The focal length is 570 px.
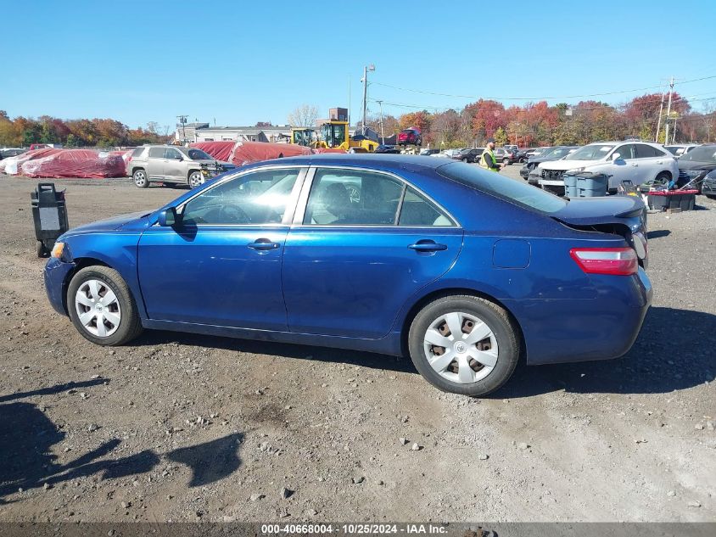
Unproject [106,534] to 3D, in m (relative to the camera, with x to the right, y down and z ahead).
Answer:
(-1.17, 1.24, 2.68)

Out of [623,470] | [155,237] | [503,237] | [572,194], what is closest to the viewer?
[623,470]

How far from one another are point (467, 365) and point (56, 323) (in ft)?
13.2

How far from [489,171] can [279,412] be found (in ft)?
8.36

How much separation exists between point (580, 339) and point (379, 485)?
1.63 metres

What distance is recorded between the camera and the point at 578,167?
16.4 meters

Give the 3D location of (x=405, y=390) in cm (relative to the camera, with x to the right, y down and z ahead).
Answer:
(34, 88, 412)

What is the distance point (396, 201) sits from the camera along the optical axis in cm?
409

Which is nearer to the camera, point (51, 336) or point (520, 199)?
point (520, 199)

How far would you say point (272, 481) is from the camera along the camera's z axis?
3.06 m

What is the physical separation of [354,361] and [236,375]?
3.06ft

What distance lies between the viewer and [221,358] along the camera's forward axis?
4720mm

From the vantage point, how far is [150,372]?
4439 mm

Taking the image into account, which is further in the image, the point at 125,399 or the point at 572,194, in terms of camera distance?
the point at 572,194

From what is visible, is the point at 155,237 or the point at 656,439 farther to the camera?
the point at 155,237

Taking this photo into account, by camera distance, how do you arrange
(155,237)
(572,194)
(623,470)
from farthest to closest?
(572,194) → (155,237) → (623,470)

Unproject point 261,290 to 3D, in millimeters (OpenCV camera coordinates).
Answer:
(-717, 164, 4274)

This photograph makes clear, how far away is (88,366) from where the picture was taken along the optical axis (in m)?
4.55

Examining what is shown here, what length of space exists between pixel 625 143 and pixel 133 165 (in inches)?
733

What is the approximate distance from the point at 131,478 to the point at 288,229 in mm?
1957

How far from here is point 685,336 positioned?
4.92 metres

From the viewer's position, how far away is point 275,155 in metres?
33.0

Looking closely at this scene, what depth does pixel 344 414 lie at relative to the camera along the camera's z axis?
379 cm
